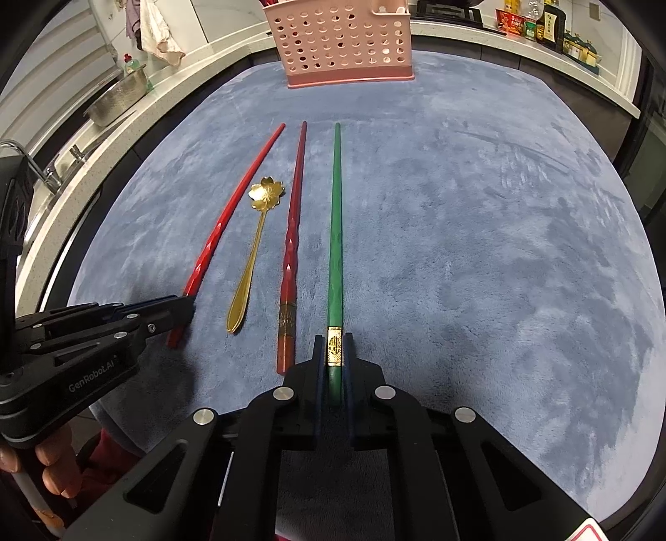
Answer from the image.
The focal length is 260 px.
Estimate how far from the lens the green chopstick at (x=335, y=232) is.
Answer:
Somewhere near 15.9 centimetres.
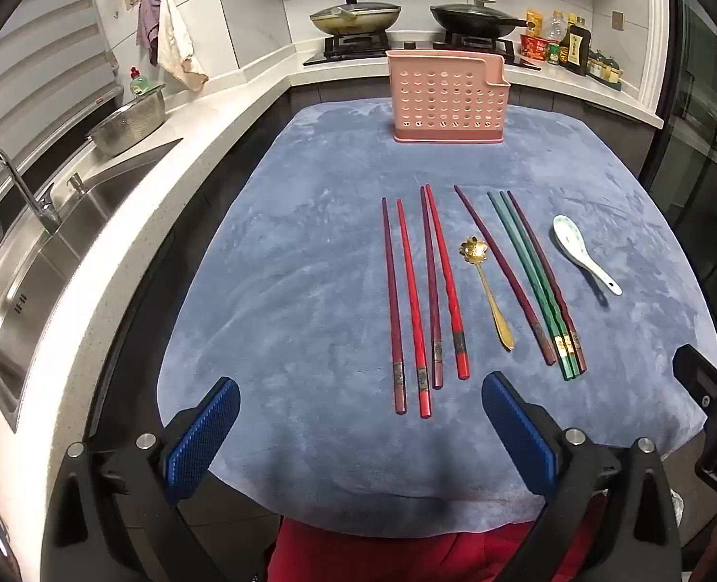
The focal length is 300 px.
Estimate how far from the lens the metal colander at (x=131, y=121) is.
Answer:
Somewhere near 48.7 centimetres.
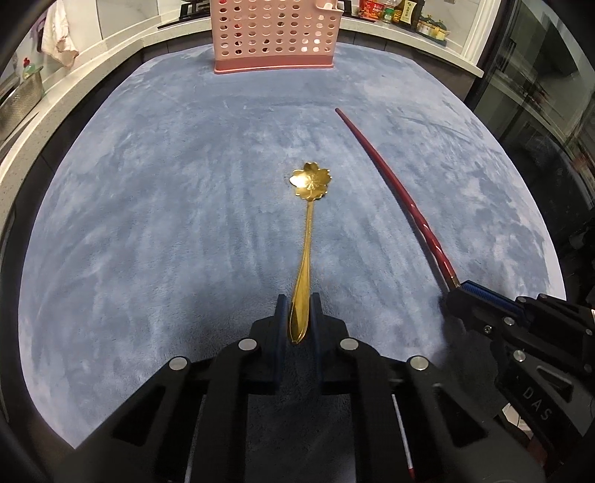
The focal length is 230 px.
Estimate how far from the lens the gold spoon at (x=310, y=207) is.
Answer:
Somewhere near 15.4 centimetres.
